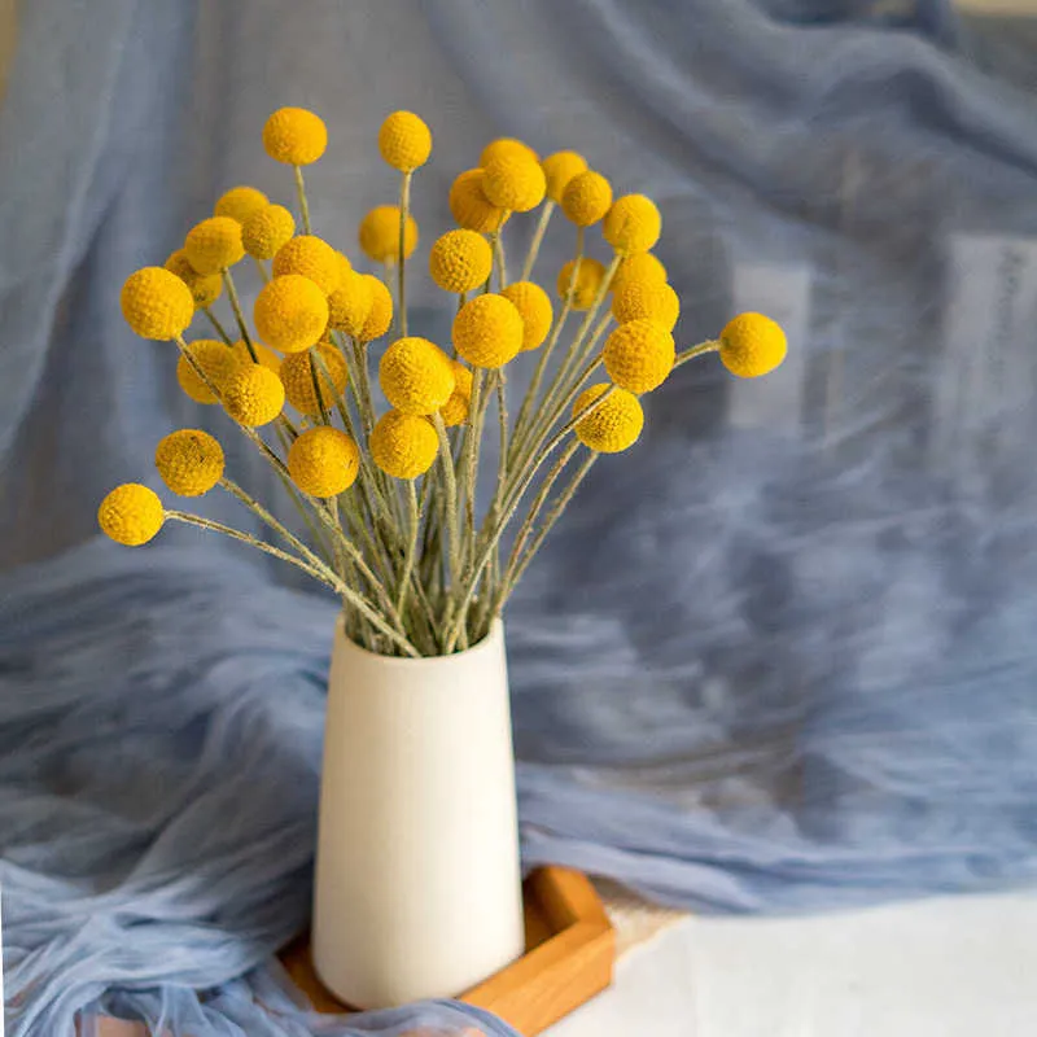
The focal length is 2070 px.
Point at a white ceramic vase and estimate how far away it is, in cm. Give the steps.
Location: (416, 825)
Opposite edges: (406, 1001), (424, 659)
Span in the image = √((424 − 406)² + (1001 − 659)²) = 342 px
Actual span ≈ 14.2 cm
Distance = focal length × actual span / span in the image = 2070 × 14.2 / 342 = 85.9 cm
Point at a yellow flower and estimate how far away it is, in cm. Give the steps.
Location: (291, 313)
Opposite edges: (291, 351), (292, 274)
Span in the image = √((292 − 291)² + (351 − 274)²) = 77 px
Actual span ≈ 2.8 cm
Distance = focal length × actual span / span in the image = 2070 × 2.8 / 77 = 75.3 cm
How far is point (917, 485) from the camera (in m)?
1.023
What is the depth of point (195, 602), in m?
1.032
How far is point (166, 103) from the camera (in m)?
0.969
